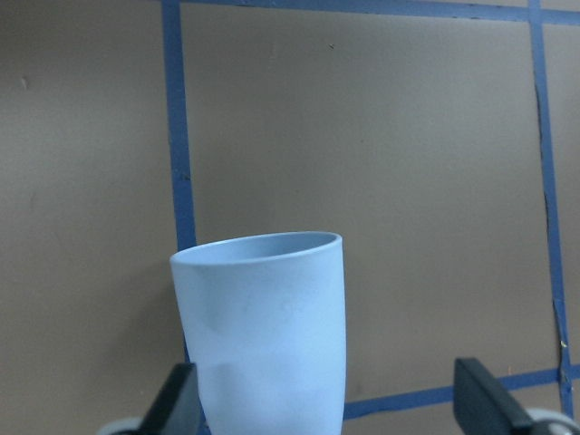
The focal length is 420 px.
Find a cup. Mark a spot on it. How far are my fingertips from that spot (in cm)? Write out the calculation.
Where the fingertips would meet: pixel (323, 370), depth ≈ 16.0 cm
Cup: pixel (260, 298), depth ≈ 17.0 cm
Forward = object depth − fingertip depth = 17.0 − 16.0 = 1.0 cm
Right of the fingertips ≈ -2.5 cm
Down from the fingertips ≈ -2.6 cm
Total distance = √(forward² + right² + down²) = √(1.0² + (-2.5)² + (-2.6)²) = 3.7 cm
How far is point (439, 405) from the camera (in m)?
0.27
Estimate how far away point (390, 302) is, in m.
0.27
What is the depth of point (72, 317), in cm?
22.6
